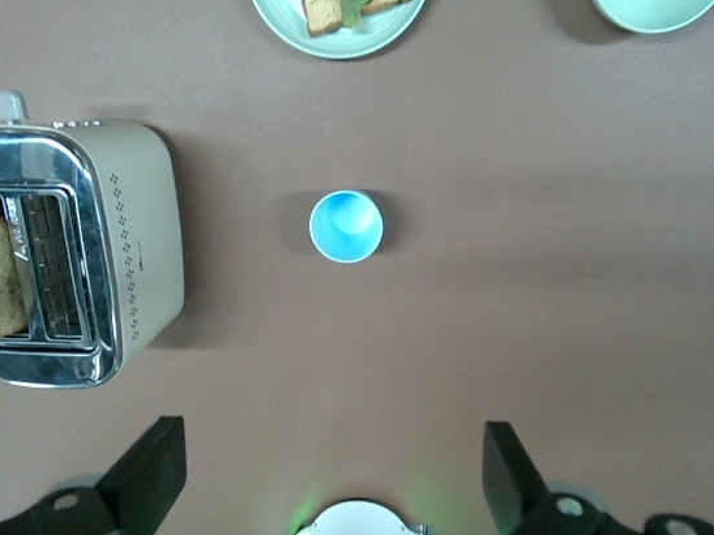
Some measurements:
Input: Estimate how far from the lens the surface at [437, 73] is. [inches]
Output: 21.9 inches.
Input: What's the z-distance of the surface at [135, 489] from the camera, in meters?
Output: 0.121 meters.
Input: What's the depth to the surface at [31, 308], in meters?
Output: 0.485 meters.
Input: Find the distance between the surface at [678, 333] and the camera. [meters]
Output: 0.624 meters.
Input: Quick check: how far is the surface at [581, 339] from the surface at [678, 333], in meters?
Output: 0.119 meters.
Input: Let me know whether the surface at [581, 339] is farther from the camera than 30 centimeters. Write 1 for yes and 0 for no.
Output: 1
